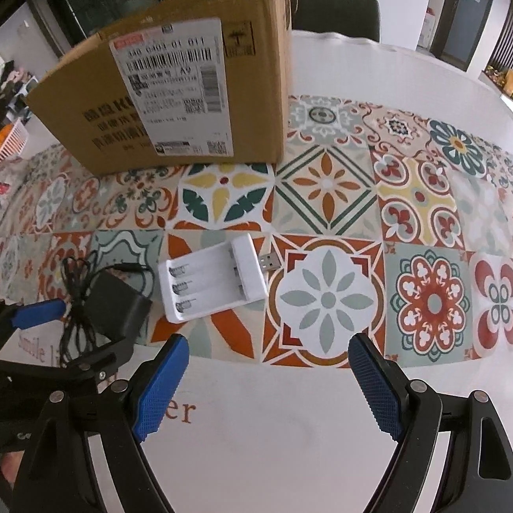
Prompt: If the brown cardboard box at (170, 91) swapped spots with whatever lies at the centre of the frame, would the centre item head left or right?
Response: left

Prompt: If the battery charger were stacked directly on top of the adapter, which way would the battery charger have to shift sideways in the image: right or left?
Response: left

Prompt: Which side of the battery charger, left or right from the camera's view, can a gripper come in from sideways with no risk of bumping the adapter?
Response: right

